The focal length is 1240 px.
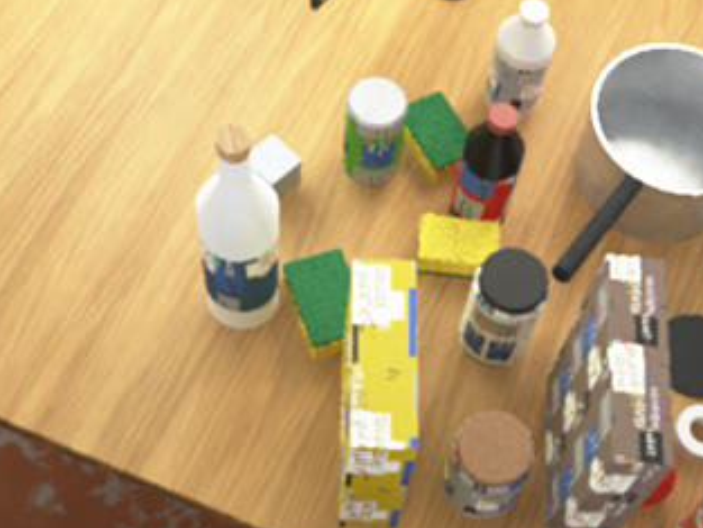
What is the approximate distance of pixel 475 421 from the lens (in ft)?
3.892

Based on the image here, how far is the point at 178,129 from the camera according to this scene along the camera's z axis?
1457 millimetres

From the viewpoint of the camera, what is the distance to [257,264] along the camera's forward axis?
1.224 meters

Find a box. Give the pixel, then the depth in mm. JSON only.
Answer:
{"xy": [609, 407], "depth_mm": 1018}

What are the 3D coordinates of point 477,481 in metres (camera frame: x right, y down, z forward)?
(0.119, 0.207, 1.167)

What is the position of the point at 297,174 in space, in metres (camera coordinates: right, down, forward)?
(-0.058, -0.099, 1.410)

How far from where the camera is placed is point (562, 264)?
123.5cm

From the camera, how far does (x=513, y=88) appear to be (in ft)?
4.721

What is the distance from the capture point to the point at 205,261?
124.9 centimetres

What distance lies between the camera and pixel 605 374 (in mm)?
1047

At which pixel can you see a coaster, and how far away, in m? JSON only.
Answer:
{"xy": [701, 356], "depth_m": 1.349}

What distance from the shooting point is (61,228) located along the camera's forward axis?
1388 millimetres

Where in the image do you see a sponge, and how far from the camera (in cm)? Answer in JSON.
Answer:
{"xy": [436, 135], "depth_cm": 143.7}

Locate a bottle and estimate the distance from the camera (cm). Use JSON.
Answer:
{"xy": [519, 59], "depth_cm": 139.3}

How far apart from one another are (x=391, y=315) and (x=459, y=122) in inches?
16.48
